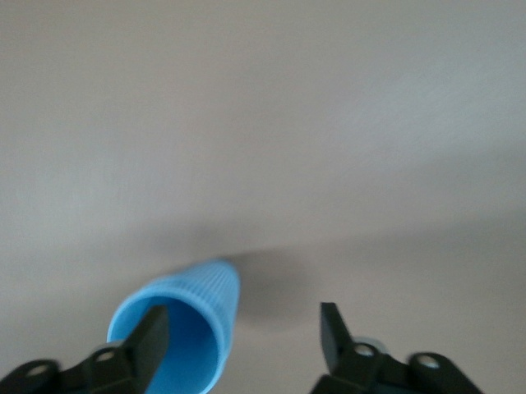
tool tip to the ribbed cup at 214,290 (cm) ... 8
